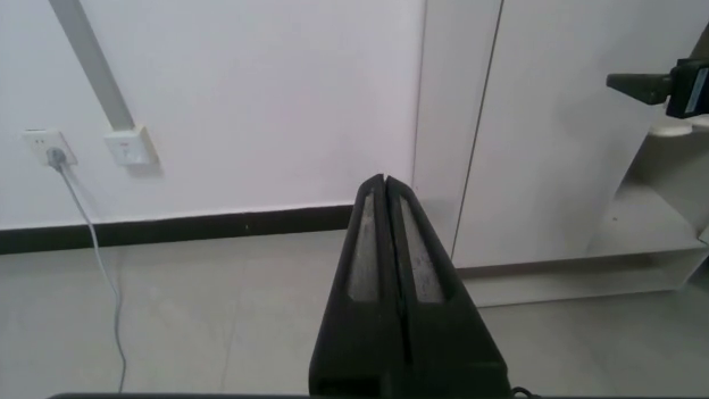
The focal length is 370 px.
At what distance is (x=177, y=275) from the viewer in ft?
2.127

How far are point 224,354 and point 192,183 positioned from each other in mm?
286

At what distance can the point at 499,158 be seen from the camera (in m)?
0.409

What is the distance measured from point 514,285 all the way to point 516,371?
14.0 centimetres

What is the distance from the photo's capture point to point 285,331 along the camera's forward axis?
0.579 m

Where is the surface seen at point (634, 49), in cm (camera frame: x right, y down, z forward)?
(26.4, -14.2, 34.9)

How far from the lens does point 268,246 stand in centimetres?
69.2

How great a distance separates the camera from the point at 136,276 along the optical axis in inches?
25.49

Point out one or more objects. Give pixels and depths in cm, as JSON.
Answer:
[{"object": "floor", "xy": [219, 302], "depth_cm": 61.4}]

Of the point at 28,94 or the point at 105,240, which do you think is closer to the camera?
the point at 28,94

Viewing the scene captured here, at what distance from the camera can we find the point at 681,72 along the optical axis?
0.778 feet

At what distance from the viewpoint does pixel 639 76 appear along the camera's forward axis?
263mm

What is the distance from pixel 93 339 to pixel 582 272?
81.9 centimetres

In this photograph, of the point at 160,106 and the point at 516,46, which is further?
the point at 160,106

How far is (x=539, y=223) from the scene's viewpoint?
48.8 cm

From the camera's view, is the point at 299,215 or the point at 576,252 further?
the point at 299,215

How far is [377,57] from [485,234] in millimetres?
296

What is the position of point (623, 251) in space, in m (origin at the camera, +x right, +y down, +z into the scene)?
(0.401, 0.078, 0.548)
